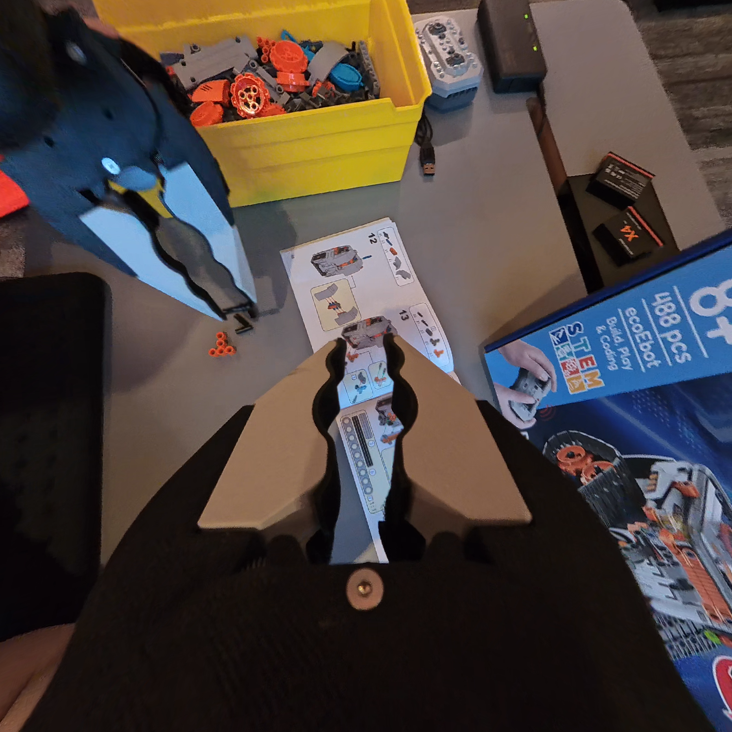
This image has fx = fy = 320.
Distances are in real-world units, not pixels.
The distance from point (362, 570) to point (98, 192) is 23.0 centimeters.
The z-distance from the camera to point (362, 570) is 5.2 centimeters.
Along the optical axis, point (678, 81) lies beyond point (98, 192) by 114.8 centimeters.
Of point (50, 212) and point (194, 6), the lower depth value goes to point (50, 212).
